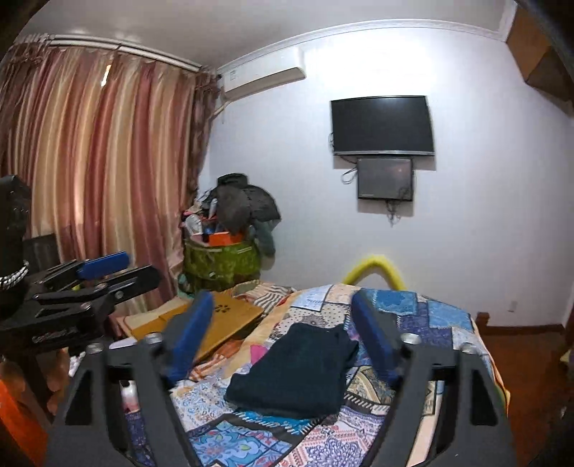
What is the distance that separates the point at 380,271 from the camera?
1.495m

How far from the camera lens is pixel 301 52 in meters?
1.421

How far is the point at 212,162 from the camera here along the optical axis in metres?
2.221

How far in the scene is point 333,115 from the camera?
1.427 metres

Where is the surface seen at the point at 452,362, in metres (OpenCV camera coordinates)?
(0.077, 0.056, 0.065)

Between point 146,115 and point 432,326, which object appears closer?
point 432,326

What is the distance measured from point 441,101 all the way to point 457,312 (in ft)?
4.584

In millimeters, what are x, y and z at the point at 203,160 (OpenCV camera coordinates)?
(-805, -808, 2112)

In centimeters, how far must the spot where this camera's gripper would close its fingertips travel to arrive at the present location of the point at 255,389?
39.7

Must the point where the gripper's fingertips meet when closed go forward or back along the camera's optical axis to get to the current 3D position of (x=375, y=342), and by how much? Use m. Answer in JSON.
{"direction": "back", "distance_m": 0.035}

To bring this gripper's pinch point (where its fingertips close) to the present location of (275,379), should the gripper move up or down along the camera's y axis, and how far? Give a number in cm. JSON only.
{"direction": "down", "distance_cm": 27.1}

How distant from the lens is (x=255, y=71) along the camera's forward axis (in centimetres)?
159.4

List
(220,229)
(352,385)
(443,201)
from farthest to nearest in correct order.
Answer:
1. (220,229)
2. (443,201)
3. (352,385)

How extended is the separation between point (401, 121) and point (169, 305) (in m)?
1.929

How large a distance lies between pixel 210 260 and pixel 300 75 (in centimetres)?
173.6

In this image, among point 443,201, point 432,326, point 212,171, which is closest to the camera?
point 432,326

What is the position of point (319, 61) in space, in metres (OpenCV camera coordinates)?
(0.326, -1.499, 1.431)

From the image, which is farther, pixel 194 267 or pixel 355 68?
pixel 194 267

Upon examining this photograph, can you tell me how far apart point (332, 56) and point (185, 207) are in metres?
1.923

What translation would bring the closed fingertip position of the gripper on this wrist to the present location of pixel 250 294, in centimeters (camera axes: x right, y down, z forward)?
(-16.2, 26.3, 102.1)

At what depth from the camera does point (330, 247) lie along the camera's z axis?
5.591ft

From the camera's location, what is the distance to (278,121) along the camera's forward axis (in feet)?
5.730

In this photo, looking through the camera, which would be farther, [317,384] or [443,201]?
[443,201]

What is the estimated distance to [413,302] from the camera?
75.8cm

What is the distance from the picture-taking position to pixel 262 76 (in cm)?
156.7

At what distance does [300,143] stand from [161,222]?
4.403ft

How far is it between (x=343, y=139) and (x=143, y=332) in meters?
1.637
